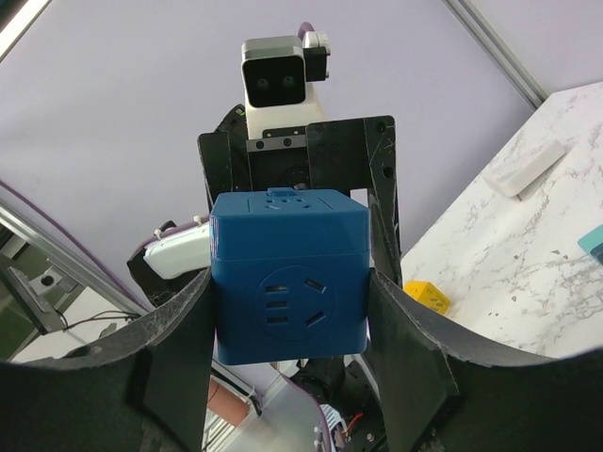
(1) Please identify which of the cube near (287, 278) and the spot at pixel (500, 279) is nearest the camera.
[1] the cube near (287, 278)
[2] the spot at pixel (500, 279)
Solution: [1]
(2) Please identify which of the spot at pixel (176, 282) and the spot at pixel (74, 140) is nearest the camera.
[1] the spot at pixel (176, 282)
[2] the spot at pixel (74, 140)
Solution: [1]
(3) Please identify which of the spot at pixel (233, 95) and the spot at pixel (520, 266) is nearest the camera.
[1] the spot at pixel (520, 266)
[2] the spot at pixel (233, 95)
Solution: [1]
(4) depth from camera for the spot at pixel (241, 26)
[1] 0.780 meters
[2] 0.554 meters
Solution: [1]
(5) What's the 3D distance the spot at pixel (431, 60) to the cube near (287, 278)?
[1] 0.504 meters
[2] 0.891 meters
Solution: [2]
(6) Distance from camera to the spot at pixel (431, 60): does it exceed 1.7 meters?
[1] Yes
[2] No
Solution: [2]
(7) If you measured straight from the spot at pixel (176, 282) to the spot at pixel (500, 279) with a ruler, what would you get?
[1] 0.288 meters
[2] 0.508 meters
Solution: [2]
